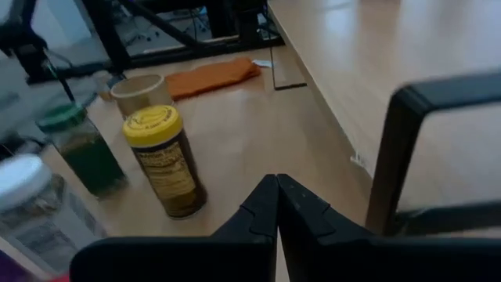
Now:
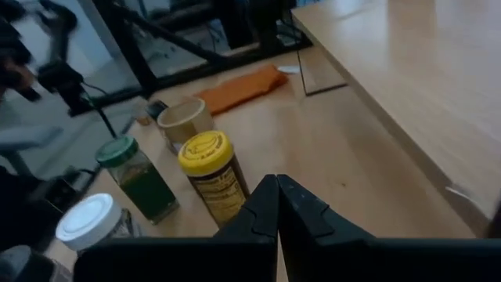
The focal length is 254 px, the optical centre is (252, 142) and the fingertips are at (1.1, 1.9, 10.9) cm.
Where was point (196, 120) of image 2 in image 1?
[152, 94]
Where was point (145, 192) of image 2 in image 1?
[90, 164]
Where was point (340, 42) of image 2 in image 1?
[307, 40]
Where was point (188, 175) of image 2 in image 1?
[131, 147]
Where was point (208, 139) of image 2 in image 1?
[157, 112]
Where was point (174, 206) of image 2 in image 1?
[121, 183]
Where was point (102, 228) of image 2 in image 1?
[23, 189]
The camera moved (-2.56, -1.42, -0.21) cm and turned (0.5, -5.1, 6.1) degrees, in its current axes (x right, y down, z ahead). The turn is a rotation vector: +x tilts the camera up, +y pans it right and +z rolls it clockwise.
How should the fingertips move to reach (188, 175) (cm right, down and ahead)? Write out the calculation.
In image 1: (131, 147)
Lens distortion: small
With the camera's turn undone = (131, 147) rotated by (-0.5, 5.1, -6.1) degrees = (159, 160)
Parallax in x = 159 − 188 = -29 px
Pixels from centre = 159 − 252 = -93 px
Depth = (focal length × move right − pixels from centre × move ahead) / parallax = (254 × (-2.56) − (-93) × (-0.21)) / (-29) = (-650.24 − 19.53) / (-29) = -669.77 / (-29) = 23.1 cm
Right of the camera = (x − centre x) × depth / focal length = (188 − 252) × 23.1 / 254 = -5.8 cm
Down from the camera = (y − centre y) × depth / focal length = (175 − 142) × 23.1 / 254 = 3.0 cm
From the fingertips = (right, down, depth) − fingertips = (-5.8, 3.0, 23.1) − (1.1, 1.9, 10.9) = (-6.9, 1.1, 12.2) cm
If I closed now, would that point be between the fingertips? no
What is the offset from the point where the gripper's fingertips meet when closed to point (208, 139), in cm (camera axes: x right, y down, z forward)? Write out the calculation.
In image 1: (157, 112)
Lens distortion: small
With the camera's turn undone = (157, 112) rotated by (-0.5, 5.1, -6.1) degrees = (180, 124)
Parallax in x = 180 − 208 = -28 px
Pixels from centre = 180 − 252 = -72 px
Depth = (focal length × move right − pixels from centre × move ahead) / parallax = (254 × (-2.56) − (-72) × (-0.21)) / (-28) = (-650.24 − 15.12) / (-28) = -665.36 / (-28) = 23.8 cm
Right of the camera = (x − centre x) × depth / focal length = (208 − 252) × 23.8 / 254 = -4.1 cm
Down from the camera = (y − centre y) × depth / focal length = (139 − 142) × 23.8 / 254 = -0.3 cm
From the fingertips = (right, down, depth) − fingertips = (-4.1, -0.3, 23.8) − (1.1, 1.9, 10.9) = (-5.2, -2.2, 12.9) cm
If I closed now, would that point be between the fingertips? no
